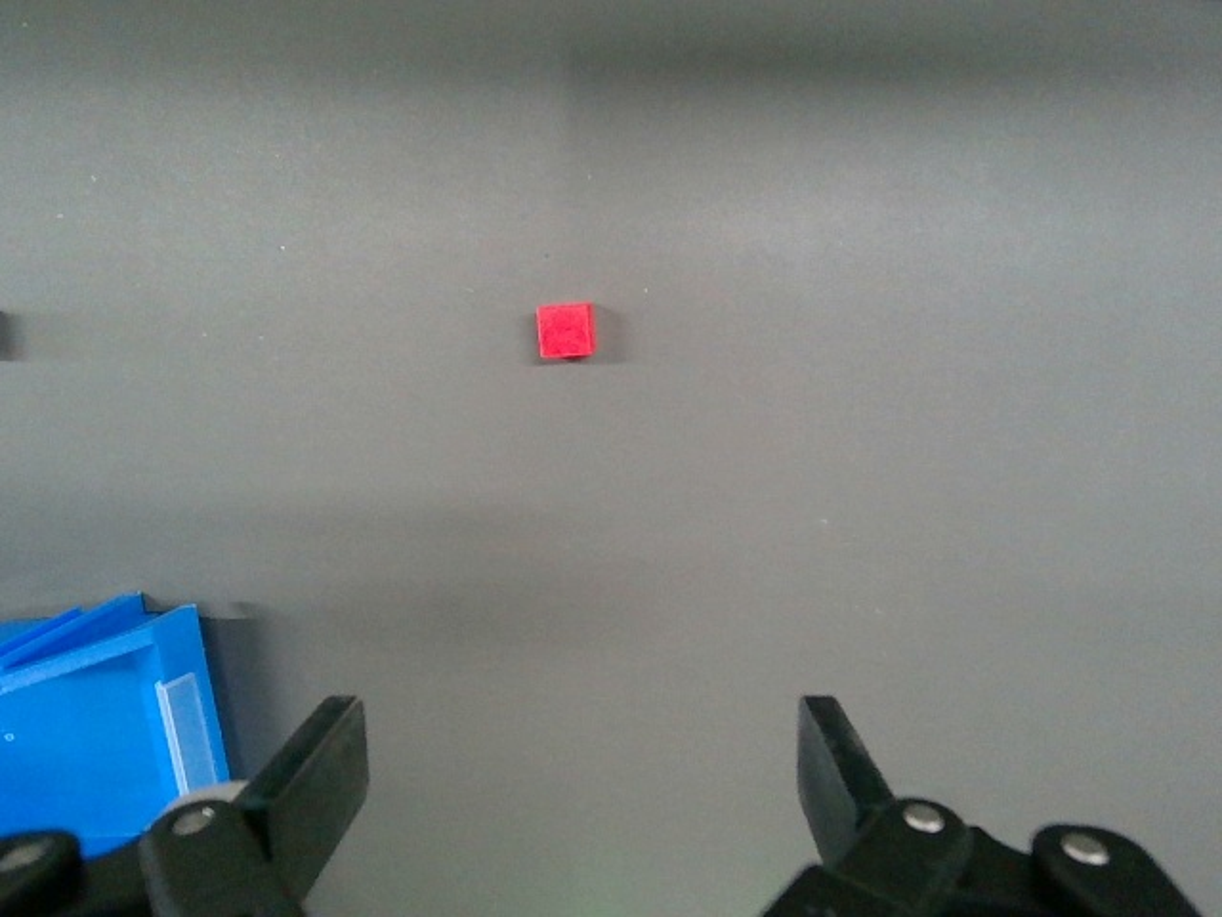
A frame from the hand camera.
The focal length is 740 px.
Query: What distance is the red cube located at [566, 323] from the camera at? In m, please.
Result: Seen from the camera, the red cube located at [566, 323] lies at a depth of 0.528 m.
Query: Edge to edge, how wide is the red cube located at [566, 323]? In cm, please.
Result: The red cube located at [566, 323] has a width of 4.0 cm.
